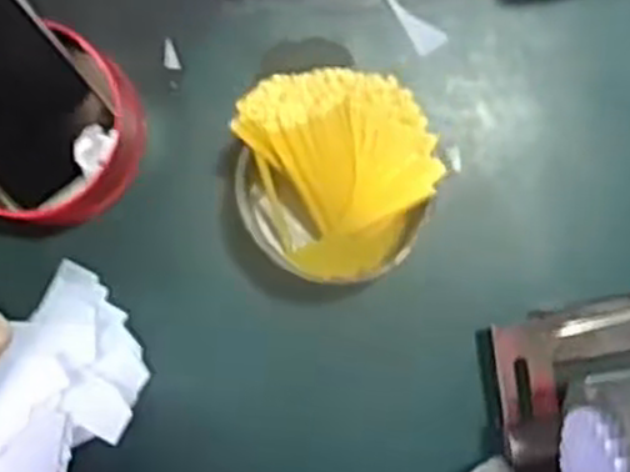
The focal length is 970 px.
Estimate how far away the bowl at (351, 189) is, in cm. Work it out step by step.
Edges: (337, 66), (337, 286)
True size ≈ 11.5 cm
Size in pixels = 286 - 66 = 220 px
Depth = focal length · true size / size in pixels = 970 · 11.5 / 220 = 50.7 cm
